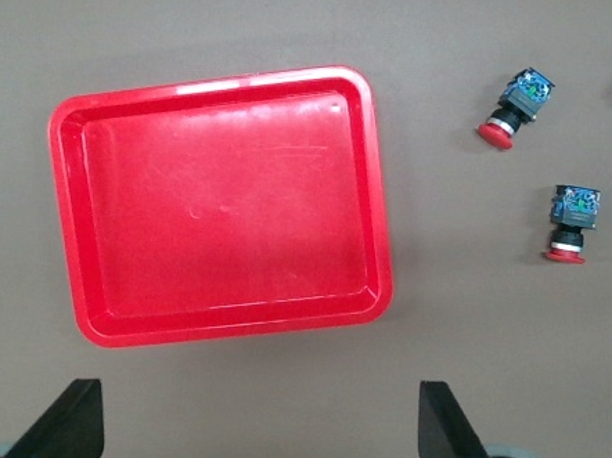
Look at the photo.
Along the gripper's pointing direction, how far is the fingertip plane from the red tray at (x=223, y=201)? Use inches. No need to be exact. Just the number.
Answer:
16
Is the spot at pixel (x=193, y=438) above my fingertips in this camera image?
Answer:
no
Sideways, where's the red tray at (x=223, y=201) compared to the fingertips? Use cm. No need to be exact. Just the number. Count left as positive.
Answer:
7
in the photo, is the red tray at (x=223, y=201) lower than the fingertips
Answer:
no
